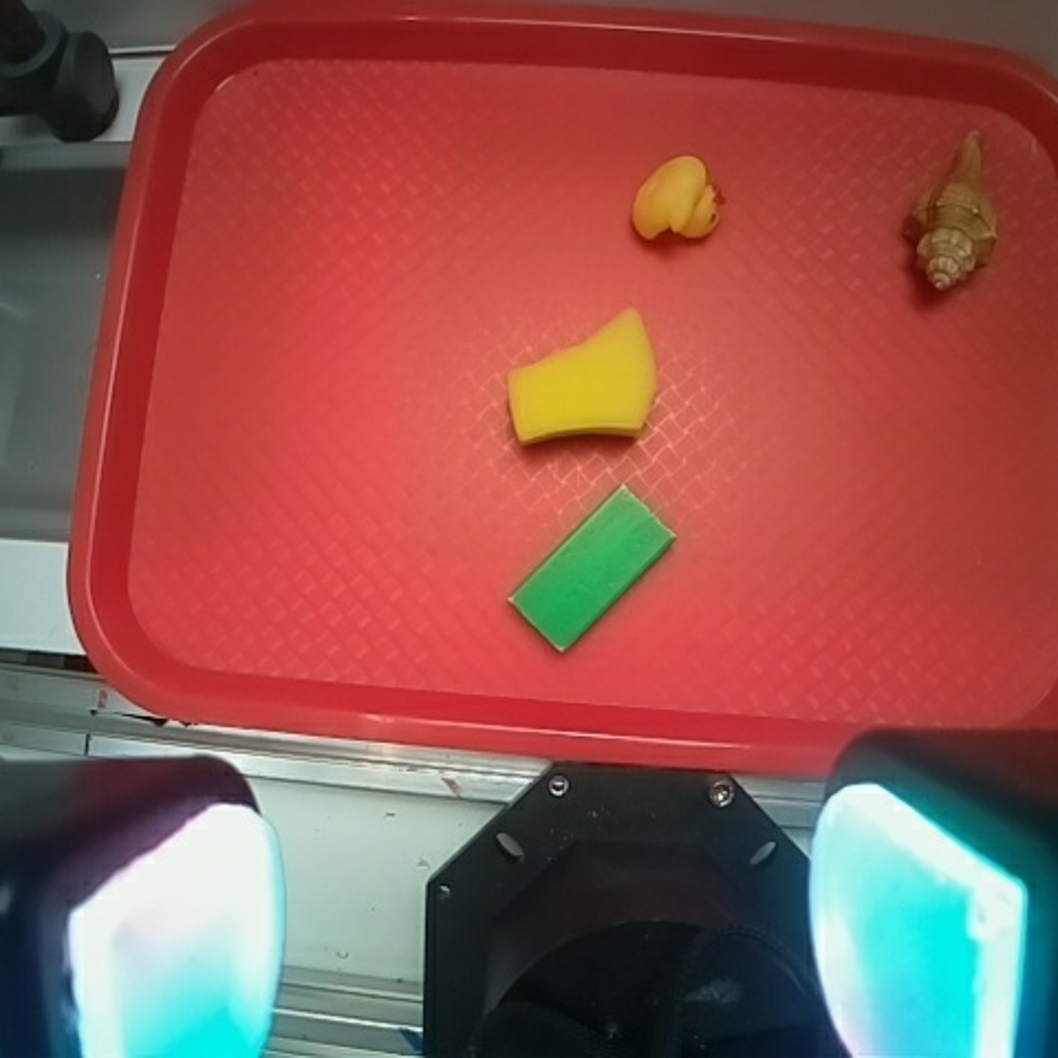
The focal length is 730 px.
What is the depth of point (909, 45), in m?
0.292
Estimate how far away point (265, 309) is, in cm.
29.6
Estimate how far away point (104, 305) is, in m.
0.287
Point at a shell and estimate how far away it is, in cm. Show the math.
Pixel: (951, 223)
Edge pixels: (911, 221), (993, 205)
Size in pixels = √((993 - 911)² + (221 - 205)²) = 84 px
Physical size ≈ 3.0 cm
Depth = focal length × physical size / size in pixels = 730 × 3.0 / 84 = 26.1 cm
